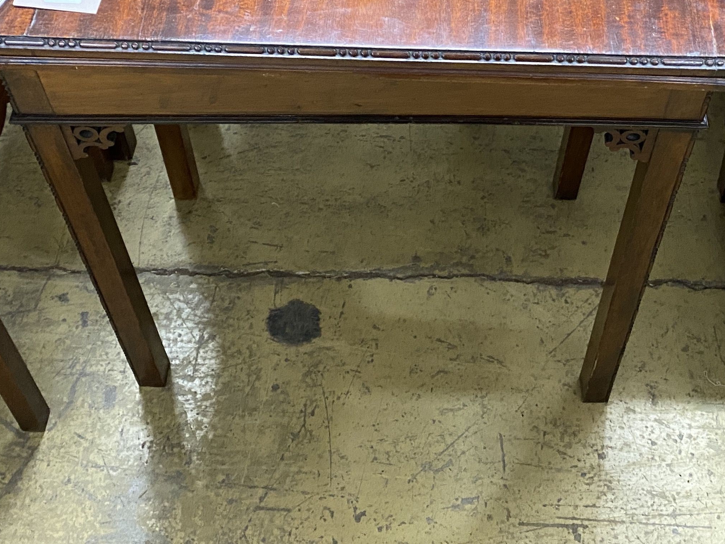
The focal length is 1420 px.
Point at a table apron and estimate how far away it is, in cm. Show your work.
Position in the image: (341, 96)
Edges: (10, 91), (706, 101)
Apparent size = √((706 − 10)² + (101 − 91)²) = 696 px
Physical size ≈ 62.2 cm
Depth = focal length × physical size / apparent size = 1420 × 62.2 / 696 = 126.9 cm
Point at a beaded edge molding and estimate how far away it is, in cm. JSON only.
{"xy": [352, 52], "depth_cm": 120.1}
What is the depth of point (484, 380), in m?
1.678
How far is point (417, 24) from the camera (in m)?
1.218
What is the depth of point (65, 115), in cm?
128.6
